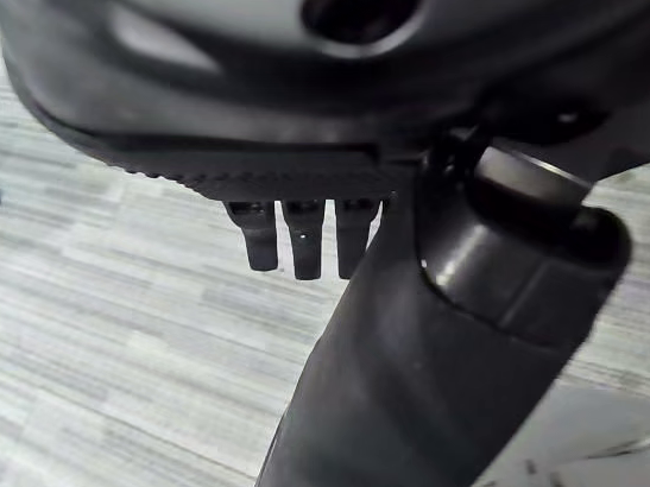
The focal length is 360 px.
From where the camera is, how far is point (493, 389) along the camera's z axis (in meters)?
0.06

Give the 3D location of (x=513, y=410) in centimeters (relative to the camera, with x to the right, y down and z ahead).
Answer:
(3.5, 3.1, 6.4)

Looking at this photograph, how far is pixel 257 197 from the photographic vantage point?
0.09 metres

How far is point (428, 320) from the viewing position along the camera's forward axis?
6.2 cm

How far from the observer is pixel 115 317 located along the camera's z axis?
27.82 inches

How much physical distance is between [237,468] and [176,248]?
16.21 inches

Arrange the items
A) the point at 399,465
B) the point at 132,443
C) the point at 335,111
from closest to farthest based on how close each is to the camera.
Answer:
the point at 335,111
the point at 399,465
the point at 132,443

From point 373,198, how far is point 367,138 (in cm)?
3.4

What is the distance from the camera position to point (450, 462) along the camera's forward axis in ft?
0.24

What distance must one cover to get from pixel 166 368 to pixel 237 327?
0.487 feet

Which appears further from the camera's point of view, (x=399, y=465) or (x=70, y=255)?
(x=70, y=255)

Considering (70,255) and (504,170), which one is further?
(70,255)

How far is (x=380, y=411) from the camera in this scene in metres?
0.08

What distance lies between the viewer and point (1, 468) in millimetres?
662

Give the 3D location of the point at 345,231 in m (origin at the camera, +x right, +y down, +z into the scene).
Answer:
(0.008, -0.004, 0.128)

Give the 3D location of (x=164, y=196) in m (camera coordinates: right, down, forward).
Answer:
(-0.330, -0.095, 0.758)

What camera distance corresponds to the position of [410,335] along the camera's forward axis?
6.5cm

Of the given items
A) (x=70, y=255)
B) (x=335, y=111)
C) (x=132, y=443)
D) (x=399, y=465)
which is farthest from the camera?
(x=70, y=255)

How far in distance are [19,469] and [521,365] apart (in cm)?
92.6

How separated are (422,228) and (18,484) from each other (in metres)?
0.93

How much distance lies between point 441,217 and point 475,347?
2.3 cm

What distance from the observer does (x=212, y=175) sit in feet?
0.24
